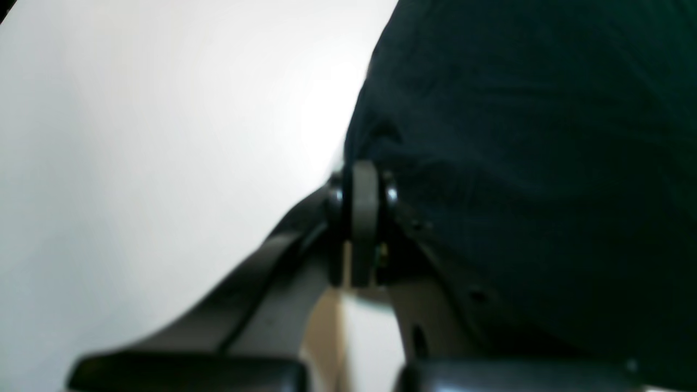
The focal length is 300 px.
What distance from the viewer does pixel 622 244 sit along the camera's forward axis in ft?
0.57

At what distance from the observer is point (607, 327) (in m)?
0.16

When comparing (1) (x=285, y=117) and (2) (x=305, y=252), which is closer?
(2) (x=305, y=252)

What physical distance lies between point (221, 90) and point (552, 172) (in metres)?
0.21

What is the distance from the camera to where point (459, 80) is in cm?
19.4

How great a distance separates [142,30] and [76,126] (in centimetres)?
7.0

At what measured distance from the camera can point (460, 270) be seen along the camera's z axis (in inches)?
2.74

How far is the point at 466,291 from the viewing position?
0.205 ft

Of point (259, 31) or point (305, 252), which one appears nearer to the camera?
point (305, 252)

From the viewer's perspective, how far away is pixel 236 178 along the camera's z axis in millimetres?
168

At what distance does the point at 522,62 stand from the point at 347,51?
0.393ft

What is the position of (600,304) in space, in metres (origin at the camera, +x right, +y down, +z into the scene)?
(0.140, 0.060, 0.166)

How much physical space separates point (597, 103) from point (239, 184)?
23.6 centimetres

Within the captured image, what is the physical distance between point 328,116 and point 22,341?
0.19 meters

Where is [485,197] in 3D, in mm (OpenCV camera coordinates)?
(76, -1, 172)

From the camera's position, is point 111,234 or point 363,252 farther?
point 111,234

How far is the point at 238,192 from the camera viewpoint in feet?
0.55

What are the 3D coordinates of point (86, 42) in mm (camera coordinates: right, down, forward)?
(-162, -95, 176)

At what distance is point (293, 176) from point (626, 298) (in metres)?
0.20

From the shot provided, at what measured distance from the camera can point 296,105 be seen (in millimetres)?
182

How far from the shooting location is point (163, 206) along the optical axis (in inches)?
6.28
